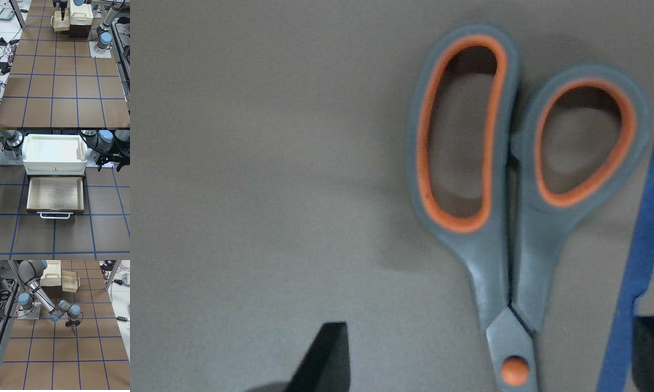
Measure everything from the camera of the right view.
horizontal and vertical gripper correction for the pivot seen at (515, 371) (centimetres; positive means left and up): -1.1, -1.9
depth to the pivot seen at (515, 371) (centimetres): 16.8
